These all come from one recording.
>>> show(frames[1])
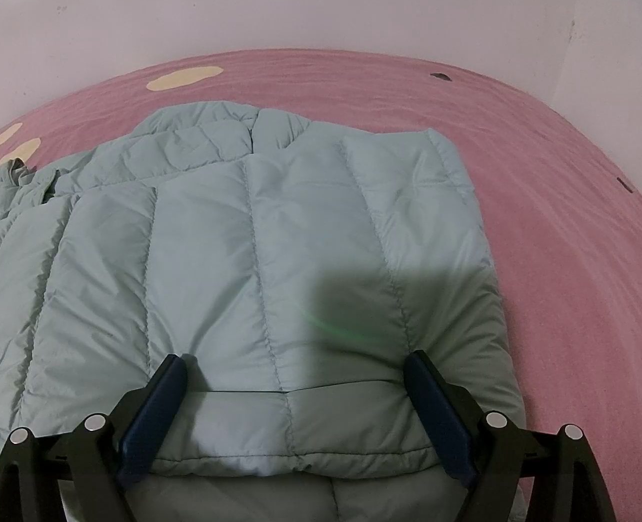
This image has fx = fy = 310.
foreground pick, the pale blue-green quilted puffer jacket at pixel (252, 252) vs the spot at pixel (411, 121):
The pale blue-green quilted puffer jacket at pixel (252, 252).
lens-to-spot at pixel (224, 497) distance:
6.7 cm.
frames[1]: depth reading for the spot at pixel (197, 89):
30.2 cm.
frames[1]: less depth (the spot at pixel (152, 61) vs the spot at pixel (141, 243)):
The spot at pixel (141, 243).
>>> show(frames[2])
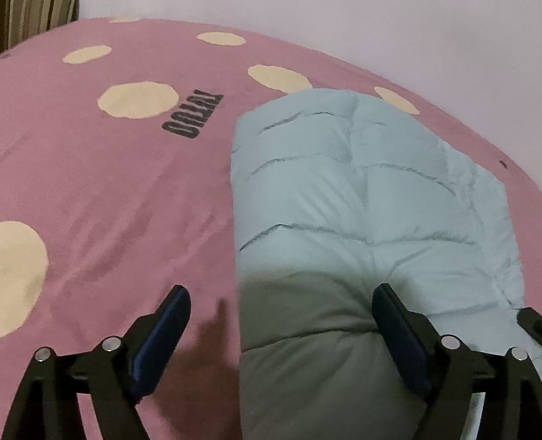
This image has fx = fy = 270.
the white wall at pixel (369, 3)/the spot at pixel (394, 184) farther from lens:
The white wall at pixel (369, 3).
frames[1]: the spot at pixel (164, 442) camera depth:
7.2 cm.
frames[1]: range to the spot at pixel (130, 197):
14.2 cm.
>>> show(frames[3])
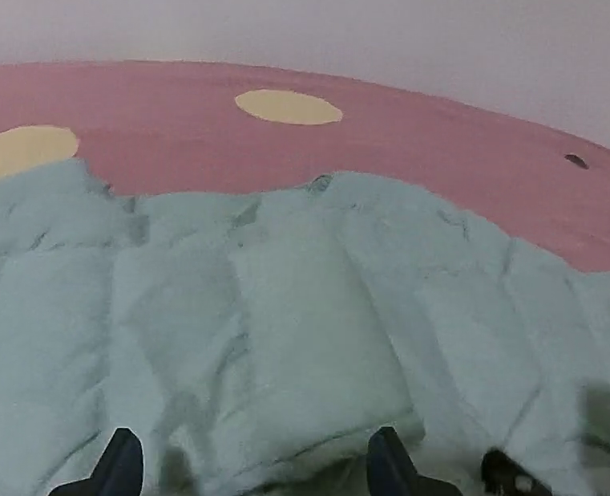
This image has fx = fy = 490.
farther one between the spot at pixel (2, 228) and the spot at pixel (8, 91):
The spot at pixel (8, 91).
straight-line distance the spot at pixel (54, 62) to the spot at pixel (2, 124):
20.0 cm.
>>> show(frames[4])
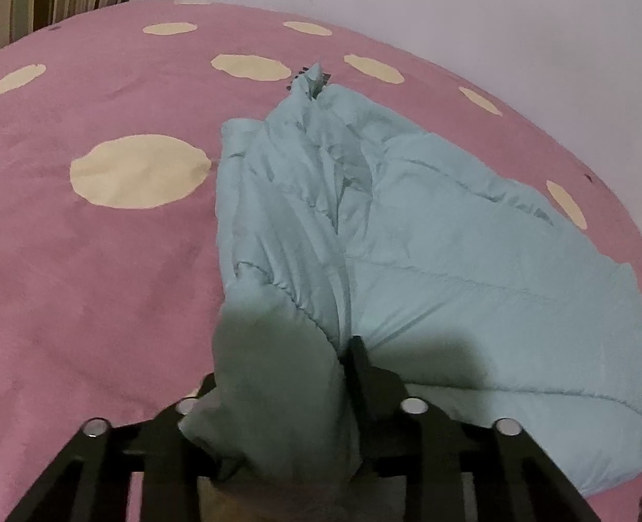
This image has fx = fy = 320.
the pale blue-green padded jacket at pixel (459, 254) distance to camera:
17.9 cm.
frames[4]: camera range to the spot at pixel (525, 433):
6.2 cm.
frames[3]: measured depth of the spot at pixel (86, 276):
20.0 cm.
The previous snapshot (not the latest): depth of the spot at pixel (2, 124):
37.0 cm.
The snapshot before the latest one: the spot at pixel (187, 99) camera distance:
44.7 cm.
